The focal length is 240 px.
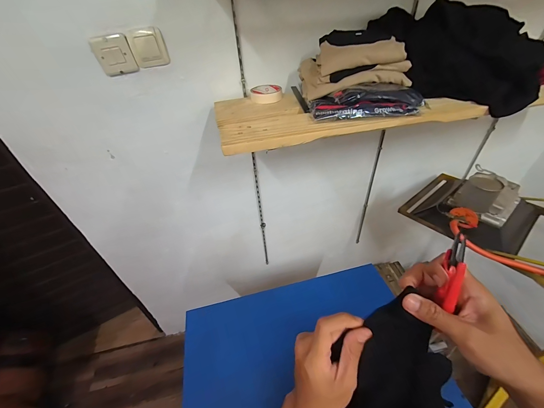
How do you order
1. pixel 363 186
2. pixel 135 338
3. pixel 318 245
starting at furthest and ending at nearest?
pixel 135 338, pixel 318 245, pixel 363 186

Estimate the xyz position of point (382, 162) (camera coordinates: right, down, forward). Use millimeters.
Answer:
(543, -207, 1193)

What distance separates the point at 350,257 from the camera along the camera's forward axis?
1390mm

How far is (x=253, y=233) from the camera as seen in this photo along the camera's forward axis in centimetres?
112.1

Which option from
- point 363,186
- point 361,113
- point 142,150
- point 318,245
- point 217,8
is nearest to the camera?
point 361,113

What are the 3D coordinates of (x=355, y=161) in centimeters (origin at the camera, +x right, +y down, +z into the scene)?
(34.9, -17.8, 101.4)

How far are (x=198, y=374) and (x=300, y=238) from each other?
0.761 metres

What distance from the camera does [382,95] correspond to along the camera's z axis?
0.529m

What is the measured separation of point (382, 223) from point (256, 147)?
3.597 feet

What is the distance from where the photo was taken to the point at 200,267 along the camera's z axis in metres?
1.225

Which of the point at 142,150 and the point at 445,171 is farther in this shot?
the point at 445,171

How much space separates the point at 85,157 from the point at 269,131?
61.9cm

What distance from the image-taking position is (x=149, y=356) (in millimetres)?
1478

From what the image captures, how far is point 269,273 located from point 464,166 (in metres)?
1.062

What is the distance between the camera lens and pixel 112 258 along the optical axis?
3.361ft

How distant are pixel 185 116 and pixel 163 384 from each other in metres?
1.491

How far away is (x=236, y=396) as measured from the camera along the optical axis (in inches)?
27.73

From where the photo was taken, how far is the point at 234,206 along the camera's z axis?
40.14 inches

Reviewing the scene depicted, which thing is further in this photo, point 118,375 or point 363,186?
point 118,375

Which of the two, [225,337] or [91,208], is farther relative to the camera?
[91,208]

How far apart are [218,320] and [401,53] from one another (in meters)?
0.882

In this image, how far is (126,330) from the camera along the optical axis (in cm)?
165.7

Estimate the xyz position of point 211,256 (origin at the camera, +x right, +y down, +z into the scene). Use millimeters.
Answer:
(-295, 259, 1191)
